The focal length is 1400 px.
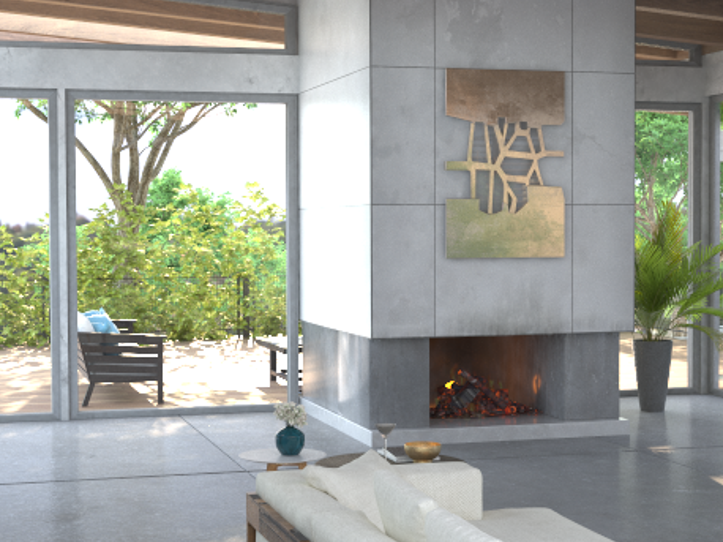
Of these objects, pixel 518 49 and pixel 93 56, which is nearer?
pixel 518 49

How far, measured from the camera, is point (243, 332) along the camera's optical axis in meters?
11.8

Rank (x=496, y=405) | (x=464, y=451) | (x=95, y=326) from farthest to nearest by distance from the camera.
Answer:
1. (x=95, y=326)
2. (x=496, y=405)
3. (x=464, y=451)

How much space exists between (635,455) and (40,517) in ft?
13.4

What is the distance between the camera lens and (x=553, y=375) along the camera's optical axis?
10630 millimetres

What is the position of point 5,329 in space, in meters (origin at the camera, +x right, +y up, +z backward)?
(-2.87, -0.47, -11.25)

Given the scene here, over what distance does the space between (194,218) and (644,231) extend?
4.15 meters

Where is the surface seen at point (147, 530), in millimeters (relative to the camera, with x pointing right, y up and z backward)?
(-1104, -1336, -7204)

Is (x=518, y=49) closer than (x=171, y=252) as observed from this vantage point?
Yes

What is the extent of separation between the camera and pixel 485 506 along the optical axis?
779 cm

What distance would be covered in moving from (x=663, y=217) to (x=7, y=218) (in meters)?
5.40

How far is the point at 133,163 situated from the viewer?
453 inches

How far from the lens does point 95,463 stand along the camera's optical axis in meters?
9.24

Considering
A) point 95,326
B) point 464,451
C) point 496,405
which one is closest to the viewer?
point 464,451

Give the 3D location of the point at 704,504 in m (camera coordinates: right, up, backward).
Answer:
(1.91, -1.30, -7.82)

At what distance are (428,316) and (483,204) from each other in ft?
2.94

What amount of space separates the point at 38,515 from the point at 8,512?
0.21 meters

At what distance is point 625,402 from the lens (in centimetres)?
1238

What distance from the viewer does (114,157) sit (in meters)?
11.5

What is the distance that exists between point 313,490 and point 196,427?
5503mm

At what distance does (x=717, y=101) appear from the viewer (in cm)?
1278

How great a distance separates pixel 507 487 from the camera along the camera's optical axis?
8.36m

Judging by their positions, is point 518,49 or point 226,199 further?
point 226,199
